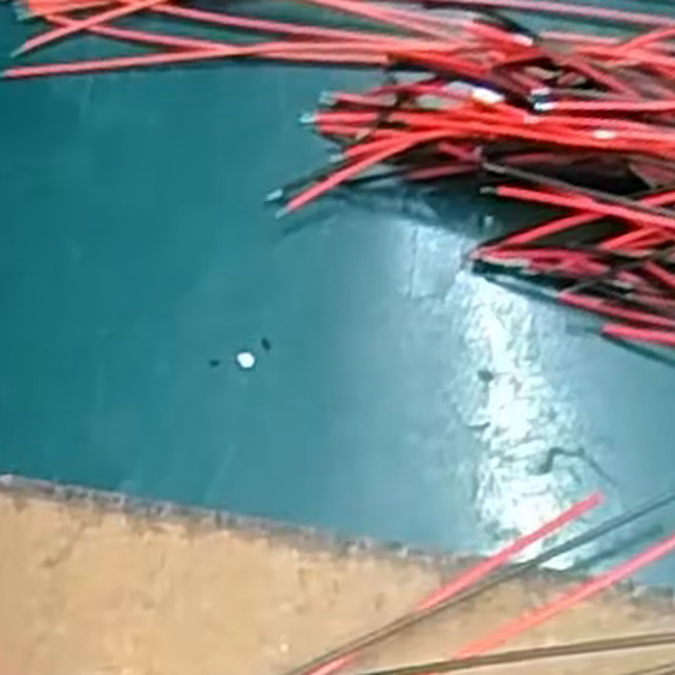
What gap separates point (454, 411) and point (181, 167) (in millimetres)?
87

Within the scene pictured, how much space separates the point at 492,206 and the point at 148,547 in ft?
0.352

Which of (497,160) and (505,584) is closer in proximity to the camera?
(505,584)

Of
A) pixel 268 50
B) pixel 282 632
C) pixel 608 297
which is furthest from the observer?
pixel 268 50

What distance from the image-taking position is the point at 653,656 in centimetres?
24.1

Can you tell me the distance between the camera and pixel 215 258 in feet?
0.947

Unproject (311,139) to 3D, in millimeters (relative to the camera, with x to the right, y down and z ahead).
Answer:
(-6, -47, 306)

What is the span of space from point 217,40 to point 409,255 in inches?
3.17

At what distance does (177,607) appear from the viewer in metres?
0.239

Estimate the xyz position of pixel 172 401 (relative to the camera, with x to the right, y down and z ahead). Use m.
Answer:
(-0.034, 0.013, 0.268)

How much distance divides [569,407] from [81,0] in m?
0.160

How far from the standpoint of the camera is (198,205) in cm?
29.5

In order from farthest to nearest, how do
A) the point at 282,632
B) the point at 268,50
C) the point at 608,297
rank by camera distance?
the point at 268,50 → the point at 608,297 → the point at 282,632

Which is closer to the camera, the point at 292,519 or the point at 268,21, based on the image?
the point at 292,519

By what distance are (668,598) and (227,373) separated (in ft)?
0.308

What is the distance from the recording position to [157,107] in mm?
311

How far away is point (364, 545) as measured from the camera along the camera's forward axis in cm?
25.0

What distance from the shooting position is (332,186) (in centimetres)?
29.4

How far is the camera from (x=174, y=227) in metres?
0.293

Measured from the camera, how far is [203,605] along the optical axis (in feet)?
0.787

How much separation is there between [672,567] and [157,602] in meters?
0.095

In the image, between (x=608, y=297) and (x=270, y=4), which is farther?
(x=270, y=4)

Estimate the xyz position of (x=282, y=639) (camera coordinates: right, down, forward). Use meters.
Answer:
(-0.010, 0.054, 0.238)
